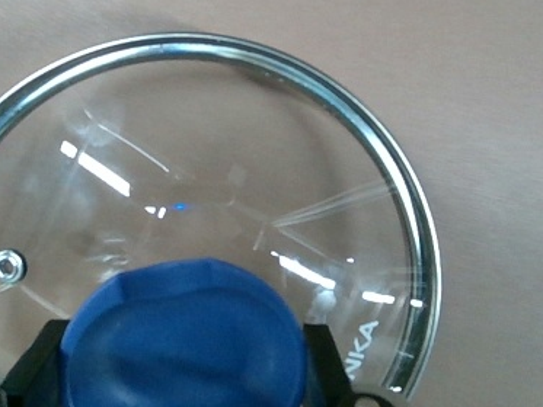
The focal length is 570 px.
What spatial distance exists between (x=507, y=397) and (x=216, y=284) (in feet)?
0.575

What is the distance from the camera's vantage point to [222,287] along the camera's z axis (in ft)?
0.457

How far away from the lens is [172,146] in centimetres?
20.6

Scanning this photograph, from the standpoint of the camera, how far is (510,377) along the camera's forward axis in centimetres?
25.5

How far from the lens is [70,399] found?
0.441ft

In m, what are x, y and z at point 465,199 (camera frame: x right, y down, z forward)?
(0.078, -0.002, 0.236)

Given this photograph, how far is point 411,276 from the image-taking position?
0.225m

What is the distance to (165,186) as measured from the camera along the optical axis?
21.1 cm

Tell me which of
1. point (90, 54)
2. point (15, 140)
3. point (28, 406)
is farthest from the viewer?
point (15, 140)

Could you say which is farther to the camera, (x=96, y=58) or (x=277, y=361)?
(x=96, y=58)

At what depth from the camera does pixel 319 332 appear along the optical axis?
0.158m

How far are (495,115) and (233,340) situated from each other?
0.150 metres

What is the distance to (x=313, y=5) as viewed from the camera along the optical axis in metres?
0.213

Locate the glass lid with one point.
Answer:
[175, 253]

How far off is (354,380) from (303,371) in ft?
0.311

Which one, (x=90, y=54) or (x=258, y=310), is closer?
(x=258, y=310)

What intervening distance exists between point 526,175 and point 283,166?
101 millimetres

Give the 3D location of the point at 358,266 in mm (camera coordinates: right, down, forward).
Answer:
(33, 24, 224)
